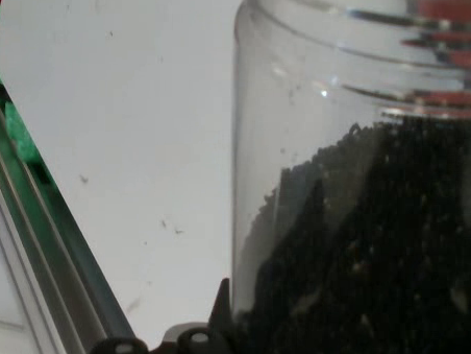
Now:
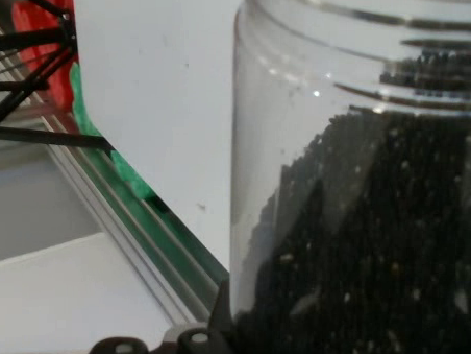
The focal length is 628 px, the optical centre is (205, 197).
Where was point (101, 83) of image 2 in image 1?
[18, 30]
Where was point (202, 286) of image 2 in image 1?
[60, 264]
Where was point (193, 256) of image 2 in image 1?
[59, 232]
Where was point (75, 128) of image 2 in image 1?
out of view
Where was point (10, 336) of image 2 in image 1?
out of view
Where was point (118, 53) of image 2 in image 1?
[44, 5]
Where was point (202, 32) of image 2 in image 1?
[137, 9]
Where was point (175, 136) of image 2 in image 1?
[79, 104]
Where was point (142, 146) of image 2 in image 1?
[41, 105]
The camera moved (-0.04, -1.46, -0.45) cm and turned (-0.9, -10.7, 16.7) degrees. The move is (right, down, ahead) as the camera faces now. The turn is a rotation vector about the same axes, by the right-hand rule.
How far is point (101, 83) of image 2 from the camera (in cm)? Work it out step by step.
Match in image 1: (18, 30)
Lens distortion: small
With the camera's turn undone = (18, 30) rotated by (0.9, 10.7, -16.7) degrees = (99, 69)
Parallax in y = 69 − 83 = -14 px
Pixels from centre = 69 − 197 = -128 px
Depth = (focal length × move down − pixels from centre × move ahead) / parallax = (628 × (-1.46) − (-128) × (-0.45)) / (-14) = (-916.88 − 57.6) / (-14) = -974.48 / (-14) = 69.6 cm
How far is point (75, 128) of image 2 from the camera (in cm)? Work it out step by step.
Match in image 1: out of view, so can't triangulate
Depth ≈ 102.0 cm
